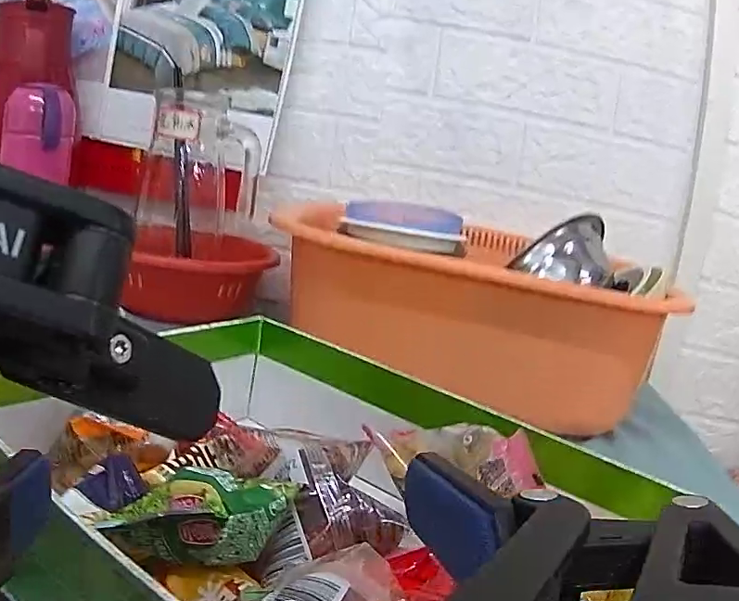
Estimate depth: pixel (184, 513). Answer in inches.
7.7
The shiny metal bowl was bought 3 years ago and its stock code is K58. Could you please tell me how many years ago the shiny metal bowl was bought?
3 years ago
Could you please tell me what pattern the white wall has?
A brick pattern
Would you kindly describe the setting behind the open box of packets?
There is a white wall with a large orange basin and other household items in front of it.
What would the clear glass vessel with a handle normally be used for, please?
Holding and pouring drinks
